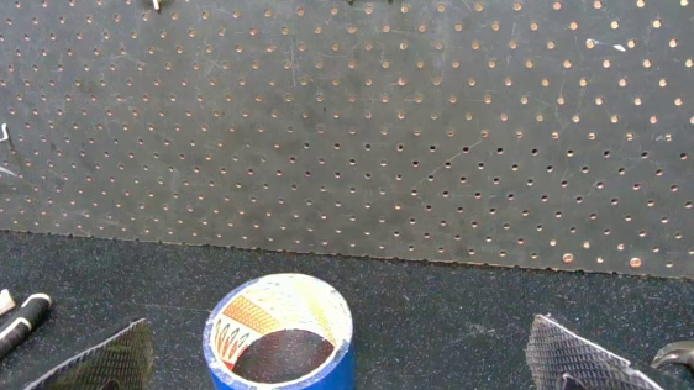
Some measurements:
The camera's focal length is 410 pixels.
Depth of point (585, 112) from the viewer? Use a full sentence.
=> In camera coordinates, point (585, 112) has a depth of 28.9 centimetres.
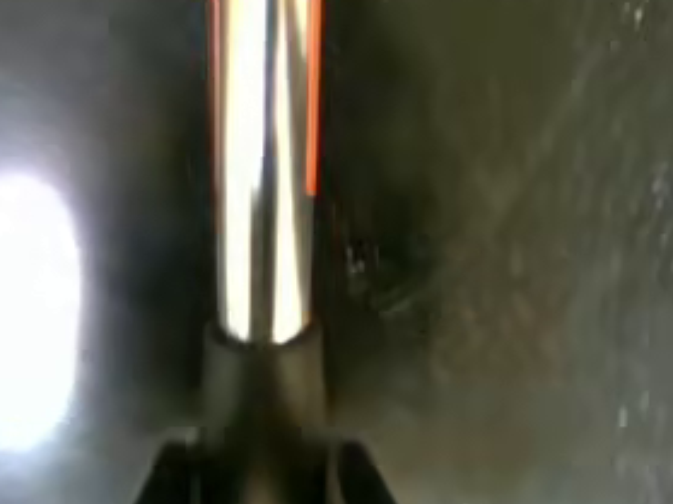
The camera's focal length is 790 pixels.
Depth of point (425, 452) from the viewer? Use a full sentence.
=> In camera coordinates, point (425, 452) has a depth of 11.4 centimetres.
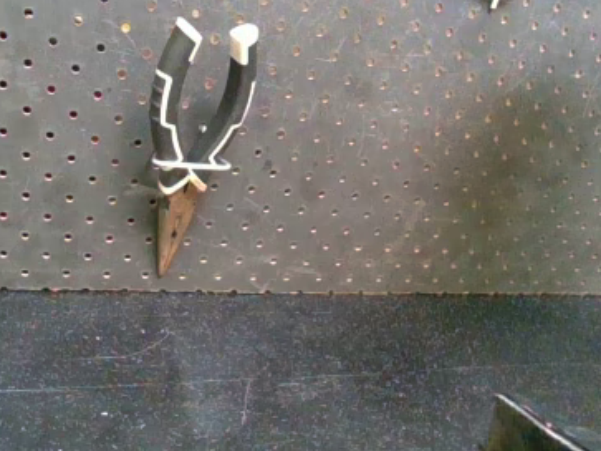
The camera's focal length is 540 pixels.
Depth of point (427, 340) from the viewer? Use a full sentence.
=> In camera coordinates, point (427, 340) has a depth of 39.9 centimetres.
